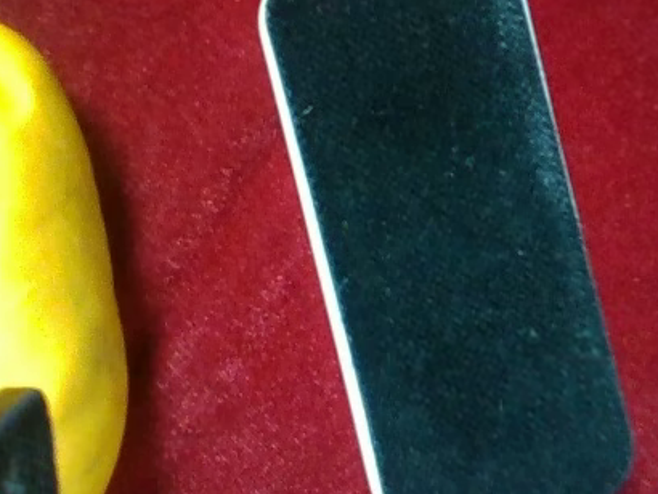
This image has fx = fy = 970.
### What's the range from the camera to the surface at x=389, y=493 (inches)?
8.1 inches.

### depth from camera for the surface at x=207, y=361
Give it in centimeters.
23.4 centimeters.

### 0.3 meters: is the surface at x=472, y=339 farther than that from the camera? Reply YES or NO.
NO.

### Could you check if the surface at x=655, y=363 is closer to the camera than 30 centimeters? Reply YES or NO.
YES.

